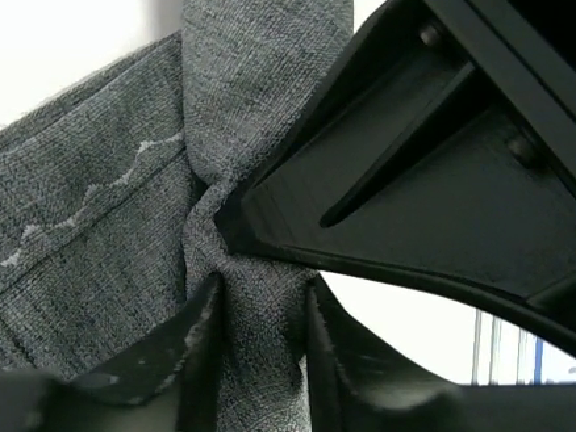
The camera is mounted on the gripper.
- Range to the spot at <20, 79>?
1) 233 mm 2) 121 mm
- 2) 121 mm
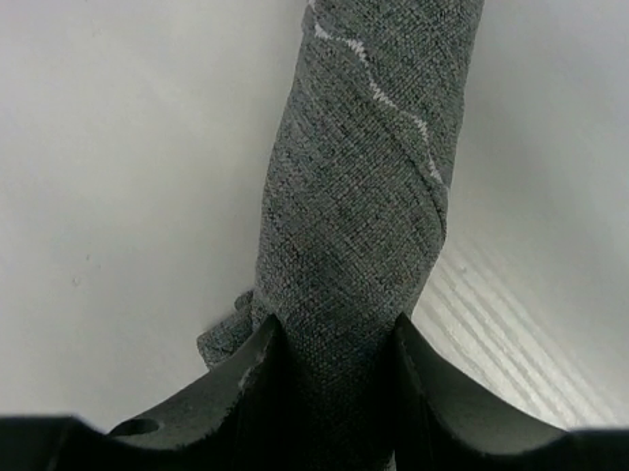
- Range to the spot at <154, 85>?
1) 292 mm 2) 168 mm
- 2) 168 mm
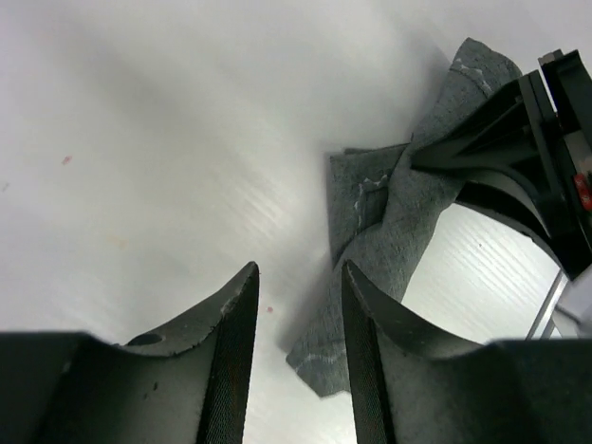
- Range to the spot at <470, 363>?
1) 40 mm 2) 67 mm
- 1) 40 mm
